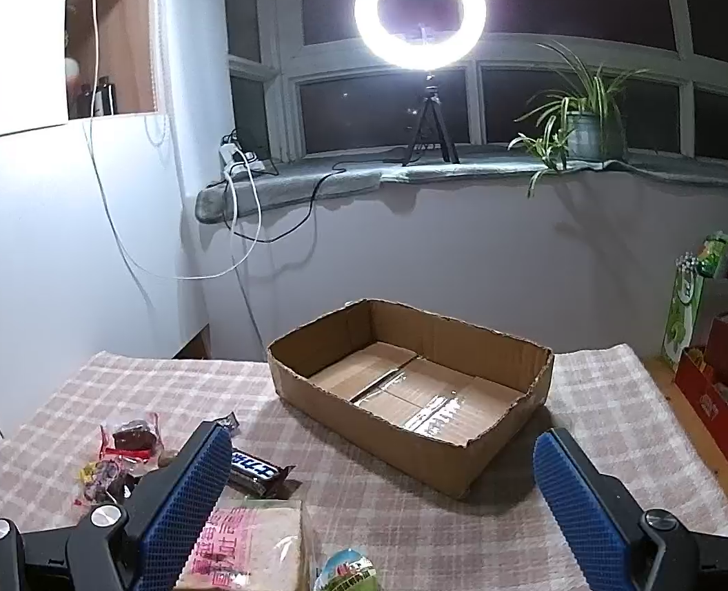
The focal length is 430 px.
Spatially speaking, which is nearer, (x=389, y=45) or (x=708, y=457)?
(x=708, y=457)

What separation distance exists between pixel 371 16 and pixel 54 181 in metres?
0.675

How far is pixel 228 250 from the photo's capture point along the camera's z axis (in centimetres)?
93.1

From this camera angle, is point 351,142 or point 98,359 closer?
point 98,359

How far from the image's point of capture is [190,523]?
3.11 inches

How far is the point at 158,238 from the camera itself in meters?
0.819

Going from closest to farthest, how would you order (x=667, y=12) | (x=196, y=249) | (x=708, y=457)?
(x=708, y=457) → (x=196, y=249) → (x=667, y=12)

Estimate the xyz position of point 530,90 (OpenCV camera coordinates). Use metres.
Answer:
(0.604, -0.764, 1.353)

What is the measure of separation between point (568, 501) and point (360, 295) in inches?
32.83

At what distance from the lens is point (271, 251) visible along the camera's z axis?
3.000ft

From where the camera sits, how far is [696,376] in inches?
25.20

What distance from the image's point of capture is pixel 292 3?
132.8cm

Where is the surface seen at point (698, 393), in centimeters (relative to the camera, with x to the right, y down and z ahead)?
(65.7, 18.6, 62.8)

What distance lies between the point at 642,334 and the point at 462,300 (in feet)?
1.458

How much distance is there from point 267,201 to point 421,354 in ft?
1.734

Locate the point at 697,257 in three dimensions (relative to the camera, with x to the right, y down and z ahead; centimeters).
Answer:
(69.5, -8.8, 68.7)

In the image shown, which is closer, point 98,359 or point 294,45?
point 98,359

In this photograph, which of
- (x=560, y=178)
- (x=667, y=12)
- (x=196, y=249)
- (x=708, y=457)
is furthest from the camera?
(x=667, y=12)

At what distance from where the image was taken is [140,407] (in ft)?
1.524

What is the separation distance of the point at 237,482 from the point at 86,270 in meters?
0.500

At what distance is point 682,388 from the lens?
2.274ft

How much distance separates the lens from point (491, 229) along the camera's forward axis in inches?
31.96

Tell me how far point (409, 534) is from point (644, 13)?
6.116 feet
